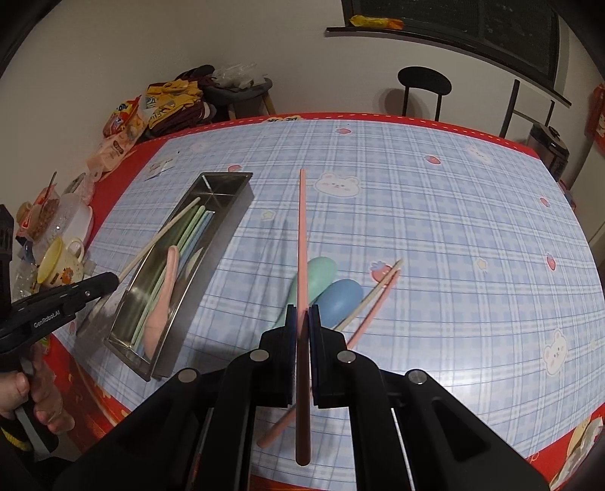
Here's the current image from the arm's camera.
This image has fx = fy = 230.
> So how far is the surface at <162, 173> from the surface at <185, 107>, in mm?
441
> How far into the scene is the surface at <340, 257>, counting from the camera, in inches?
10.2
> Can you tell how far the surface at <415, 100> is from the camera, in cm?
91.4
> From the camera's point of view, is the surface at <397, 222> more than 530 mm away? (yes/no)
No.
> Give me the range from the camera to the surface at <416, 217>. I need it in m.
0.275
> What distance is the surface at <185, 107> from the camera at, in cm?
66.3
